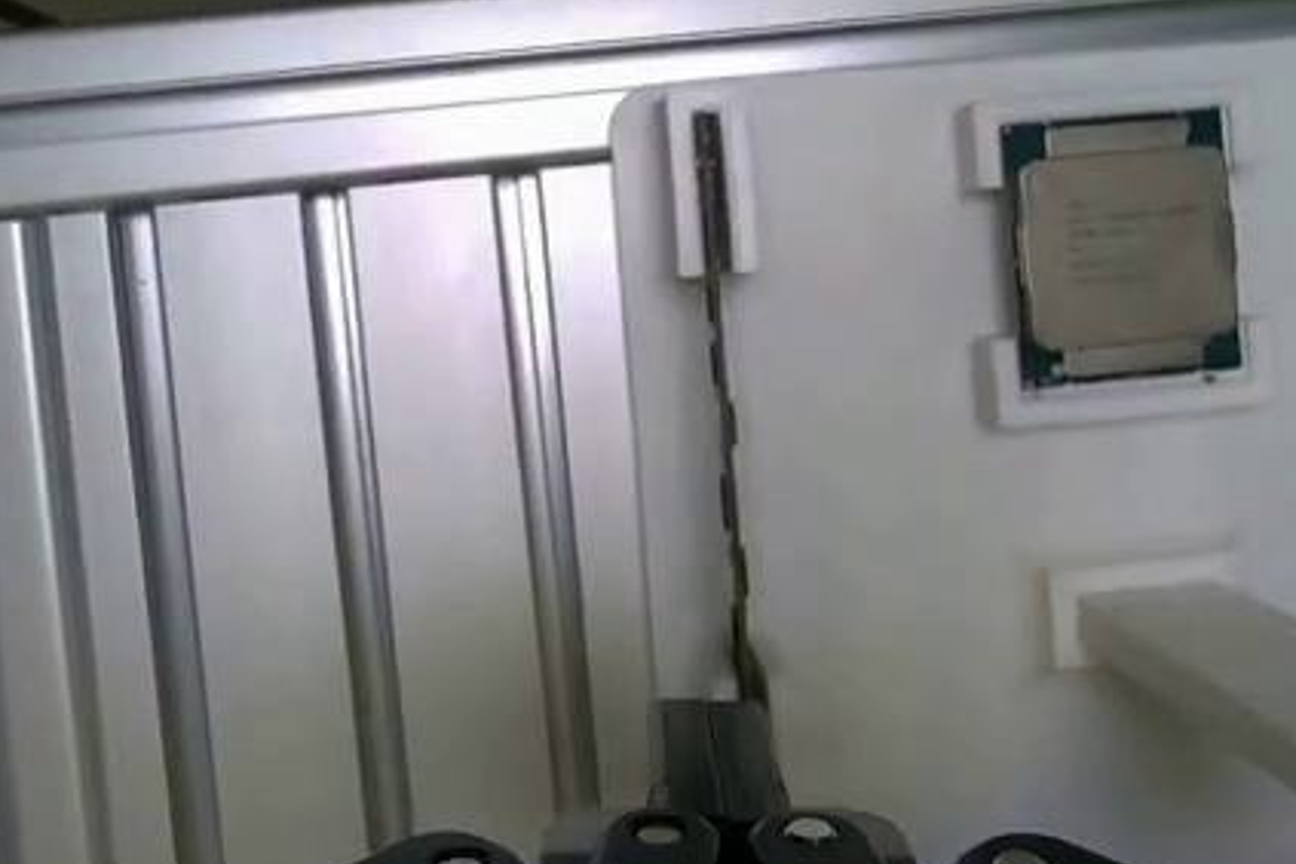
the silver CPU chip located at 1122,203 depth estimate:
23 centimetres.
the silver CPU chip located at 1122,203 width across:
4 centimetres.
